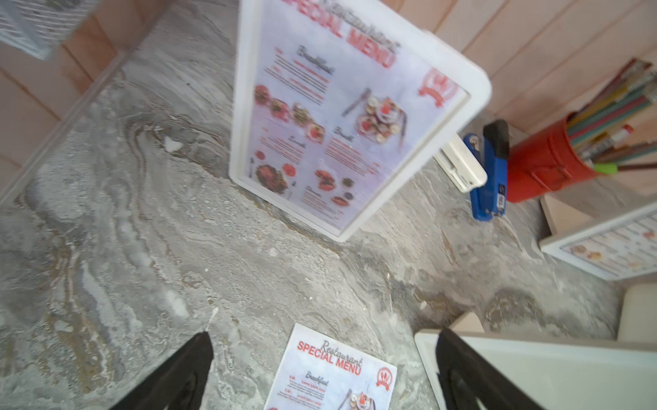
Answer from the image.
Q: For alignment with the pen cup at (544, 167), would you move the gripper left or right?
A) right B) left
A: A)
